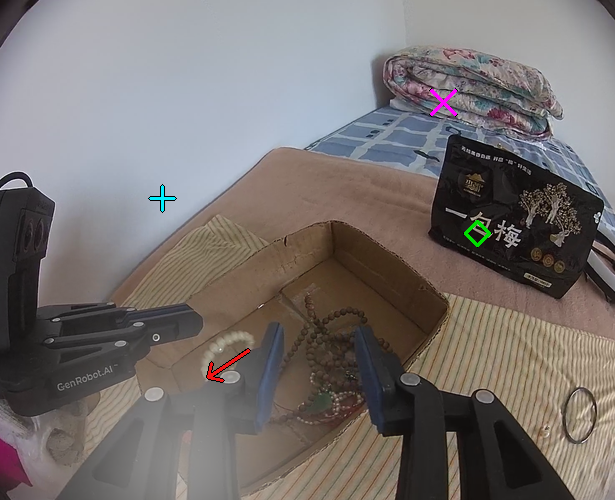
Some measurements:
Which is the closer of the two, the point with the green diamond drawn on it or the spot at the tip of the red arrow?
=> the spot at the tip of the red arrow
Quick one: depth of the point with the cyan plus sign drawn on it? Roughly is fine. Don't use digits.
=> sixteen inches
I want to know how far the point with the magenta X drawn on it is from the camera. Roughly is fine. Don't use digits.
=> thirty-one inches
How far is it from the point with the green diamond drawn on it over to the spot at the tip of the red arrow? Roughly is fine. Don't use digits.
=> fourteen inches
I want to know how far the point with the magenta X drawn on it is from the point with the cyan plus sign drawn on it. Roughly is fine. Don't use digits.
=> thirty-nine inches
